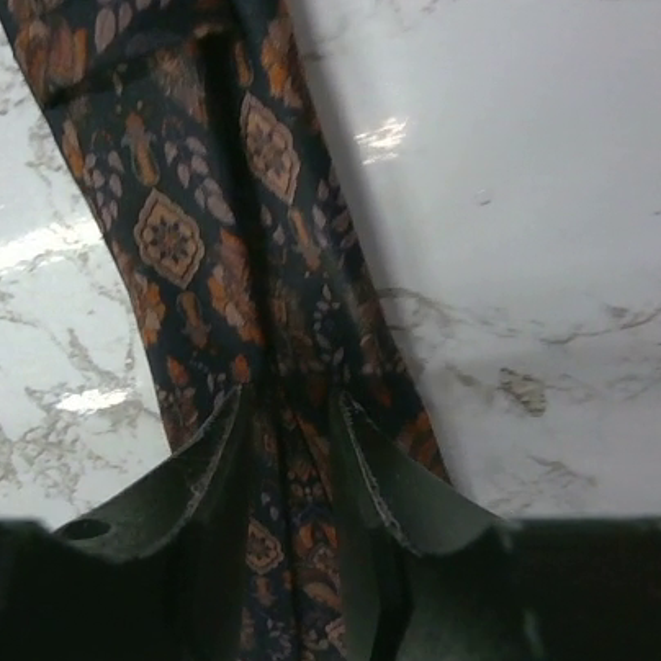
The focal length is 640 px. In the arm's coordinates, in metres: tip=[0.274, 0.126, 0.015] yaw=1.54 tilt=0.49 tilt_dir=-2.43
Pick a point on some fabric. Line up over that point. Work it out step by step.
Fabric: at (149, 31)
Going straight down, the gripper lands at: (294, 400)
Error right in the picture ≈ -0.025 m
Error up in the picture ≈ 0.079 m
Picture right, in the arm's axes = (cos(yaw), sin(yaw)) = (cos(1.54), sin(1.54)) = (0.031, 1.000)
Picture up, in the arm's axes = (-sin(yaw), cos(yaw)) = (-1.000, 0.031)
Move = error right · picture right + error up · picture up = -0.025 · (0.031, 1.000) + 0.079 · (-1.000, 0.031) = (-0.080, -0.023) m
Target = tip + move = (0.274, 0.126) + (-0.080, -0.023) = (0.194, 0.103) m
Length of the move = √((-0.080)² + (-0.023)²) = 0.083 m
Already lined up (within 0.02 m)? 0.083 ≥ 0.02, so no
